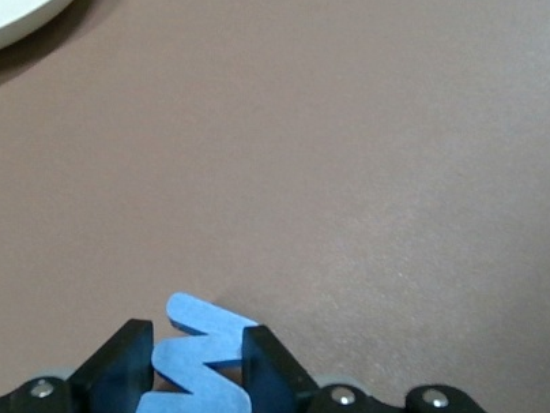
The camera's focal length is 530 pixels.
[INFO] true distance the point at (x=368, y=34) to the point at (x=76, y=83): 5.8 in.
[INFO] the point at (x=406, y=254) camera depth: 7.8 in.
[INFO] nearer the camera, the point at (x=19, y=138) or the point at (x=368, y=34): The point at (x=19, y=138).
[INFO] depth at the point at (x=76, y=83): 9.6 in.
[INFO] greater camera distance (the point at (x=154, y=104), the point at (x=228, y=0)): The point at (x=228, y=0).
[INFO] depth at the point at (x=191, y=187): 8.4 in.
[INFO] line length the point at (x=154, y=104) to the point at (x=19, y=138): 2.4 in.
